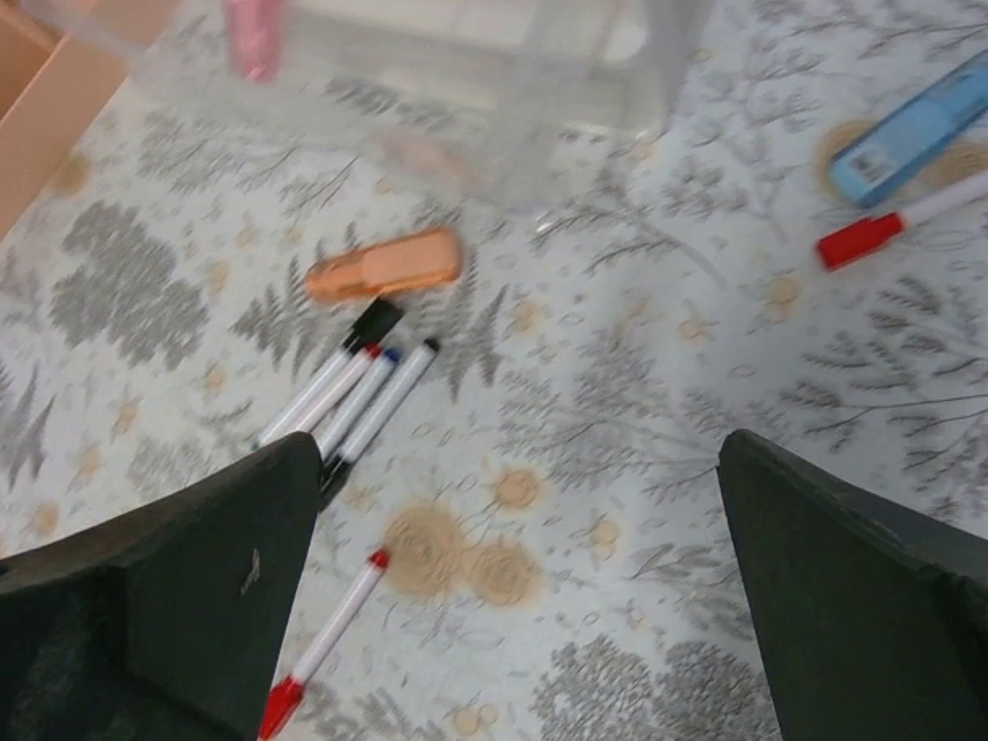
Give me the side offset to the red-capped white marker at (865, 235), measured from the fingertips. A rough figure will do.

Right 14 cm.

Please estimate how far the red-capped white marker at (865, 235) lies ahead of the gripper tips along its pointing axis. A rough figure will do.

14 cm.

Along the direction of approach, how far does the orange highlighter at (413, 262) lie ahead of the tips? A rough figure will do.

17 cm.

Is the orange highlighter at (413, 262) left or right of the gripper, and by how much? A rough figure will do.

Left 5 cm.

